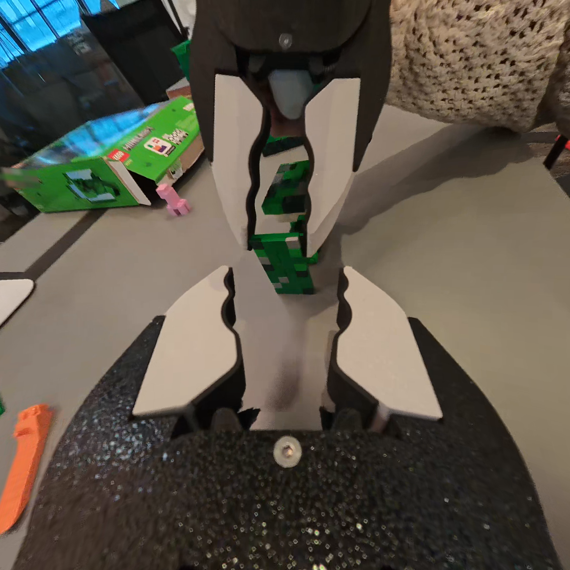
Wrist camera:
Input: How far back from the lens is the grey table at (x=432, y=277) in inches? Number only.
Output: 7.0
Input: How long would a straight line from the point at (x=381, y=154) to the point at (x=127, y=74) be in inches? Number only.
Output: 58.3
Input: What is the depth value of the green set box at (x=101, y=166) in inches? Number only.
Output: 13.0
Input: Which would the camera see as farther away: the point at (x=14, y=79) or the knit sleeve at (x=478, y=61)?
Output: point at (x=14, y=79)
